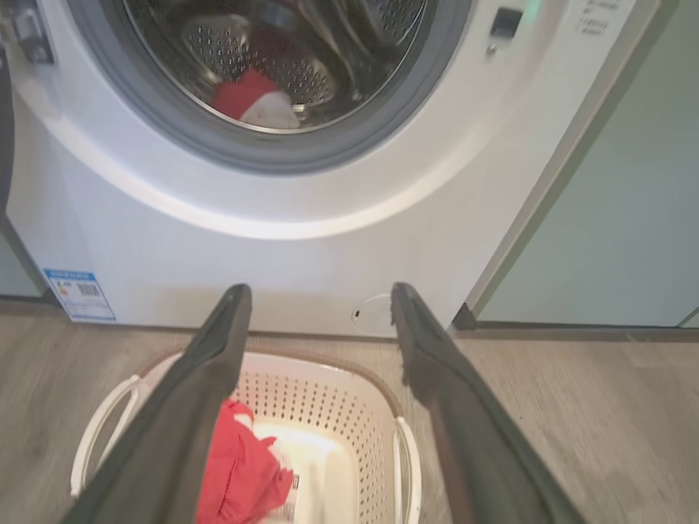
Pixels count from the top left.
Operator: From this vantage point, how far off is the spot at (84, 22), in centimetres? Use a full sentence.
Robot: In this image, the depth of the spot at (84, 22) is roughly 27.4 cm.
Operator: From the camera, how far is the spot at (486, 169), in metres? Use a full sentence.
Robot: In this image, the depth of the spot at (486, 169) is roughly 0.386 m.
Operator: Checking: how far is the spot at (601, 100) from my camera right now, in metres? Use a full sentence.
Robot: The spot at (601, 100) is at a depth of 0.355 m.
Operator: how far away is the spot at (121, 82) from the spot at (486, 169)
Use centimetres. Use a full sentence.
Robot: Measured in 3D, the distance from the spot at (486, 169) to the spot at (121, 82) is 37.0 cm.
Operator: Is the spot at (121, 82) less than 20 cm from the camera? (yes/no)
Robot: no
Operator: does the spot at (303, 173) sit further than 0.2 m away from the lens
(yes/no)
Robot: yes
